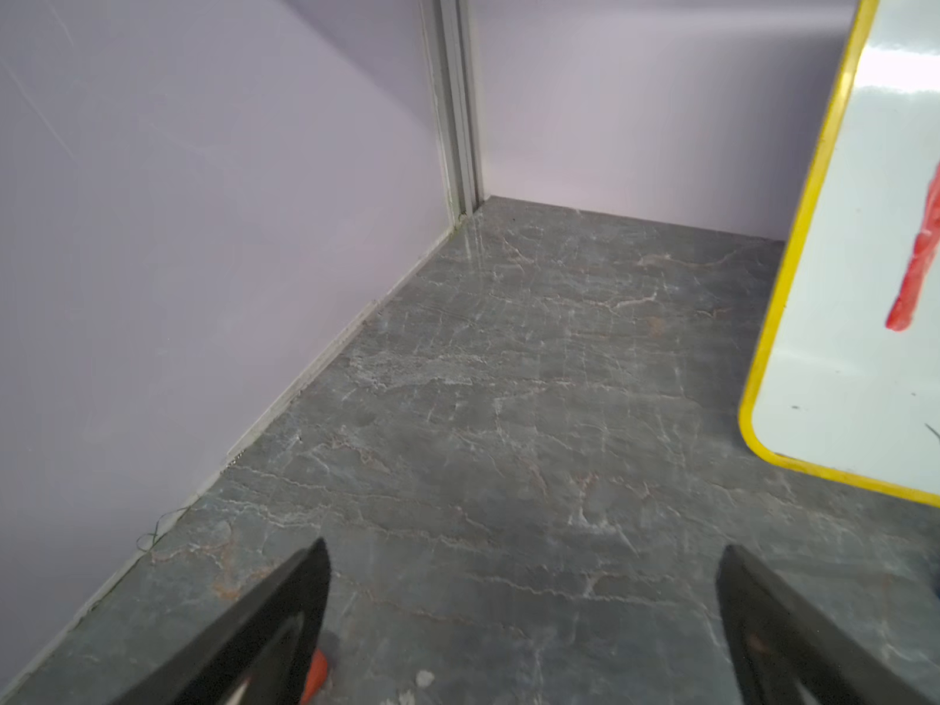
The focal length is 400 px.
* **the whiteboard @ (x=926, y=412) horizontal side vs hand:** right
* **the whiteboard camera depth:** 18 cm
